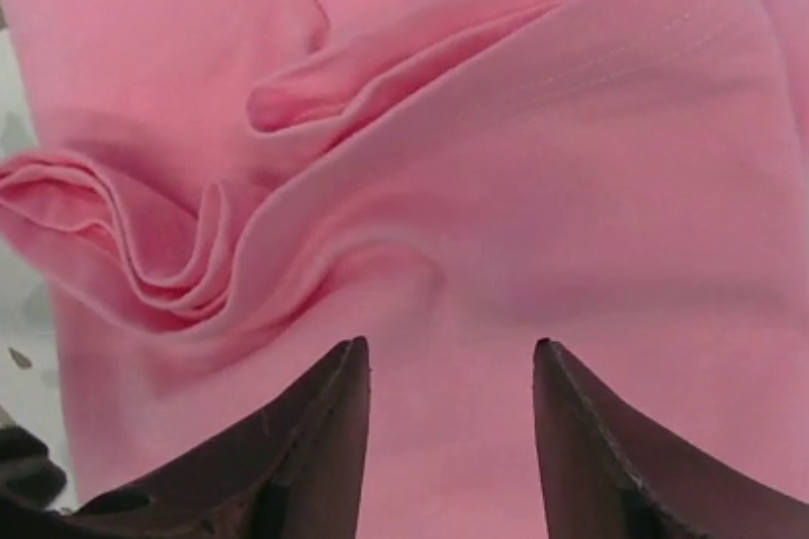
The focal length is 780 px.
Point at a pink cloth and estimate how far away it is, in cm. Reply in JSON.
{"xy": [437, 68], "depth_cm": 17.7}
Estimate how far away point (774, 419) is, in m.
0.195
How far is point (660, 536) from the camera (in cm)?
6.0
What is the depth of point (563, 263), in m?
0.195
